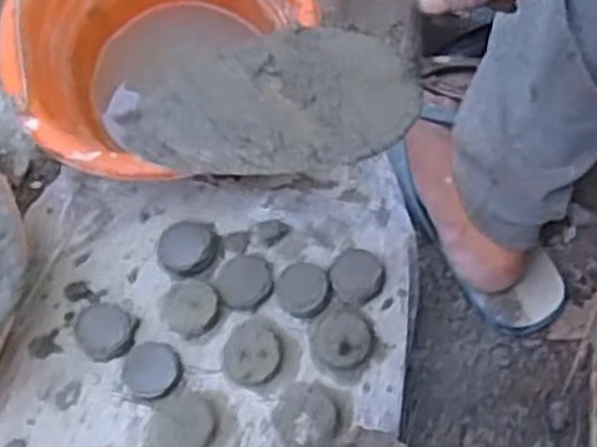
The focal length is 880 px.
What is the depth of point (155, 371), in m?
0.69
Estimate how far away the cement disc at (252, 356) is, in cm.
69.6
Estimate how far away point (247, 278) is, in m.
0.72
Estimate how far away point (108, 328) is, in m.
0.69
